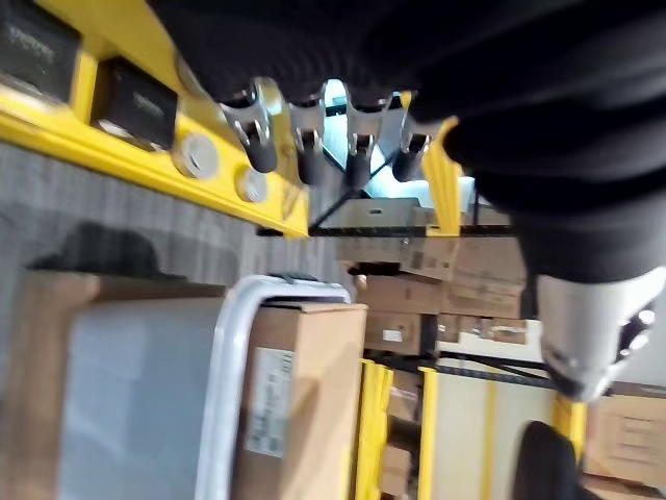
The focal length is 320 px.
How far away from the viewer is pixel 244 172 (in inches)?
28.54

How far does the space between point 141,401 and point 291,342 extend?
0.225 meters

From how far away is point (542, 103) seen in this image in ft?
0.204

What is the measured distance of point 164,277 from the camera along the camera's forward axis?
2.640 feet

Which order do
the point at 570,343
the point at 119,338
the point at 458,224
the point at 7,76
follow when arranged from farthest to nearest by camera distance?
1. the point at 458,224
2. the point at 119,338
3. the point at 7,76
4. the point at 570,343

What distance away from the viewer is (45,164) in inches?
22.19

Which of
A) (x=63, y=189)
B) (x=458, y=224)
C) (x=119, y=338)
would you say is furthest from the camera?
(x=458, y=224)

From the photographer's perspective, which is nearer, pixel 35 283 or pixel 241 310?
pixel 241 310

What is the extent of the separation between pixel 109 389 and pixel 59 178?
1.311 ft

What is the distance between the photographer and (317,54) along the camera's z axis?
7.1 centimetres

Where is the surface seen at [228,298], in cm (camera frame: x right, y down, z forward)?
(-13.2, 3.6, 38.9)

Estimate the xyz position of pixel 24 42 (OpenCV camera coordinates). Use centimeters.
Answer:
(-33.4, -24.0, 33.8)

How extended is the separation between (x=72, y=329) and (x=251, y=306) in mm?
318

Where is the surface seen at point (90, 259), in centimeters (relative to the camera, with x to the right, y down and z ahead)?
(-49.0, -1.6, 64.4)

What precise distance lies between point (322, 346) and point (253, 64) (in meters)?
0.398

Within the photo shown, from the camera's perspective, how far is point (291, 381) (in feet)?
1.191

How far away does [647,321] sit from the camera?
143mm

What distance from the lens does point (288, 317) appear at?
0.385 m

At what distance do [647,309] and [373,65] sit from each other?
0.500 ft

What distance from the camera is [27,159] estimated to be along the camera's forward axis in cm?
54.0

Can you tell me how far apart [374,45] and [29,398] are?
2.331ft

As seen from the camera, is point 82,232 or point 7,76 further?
point 82,232

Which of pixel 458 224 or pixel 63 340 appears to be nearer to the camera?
pixel 63 340
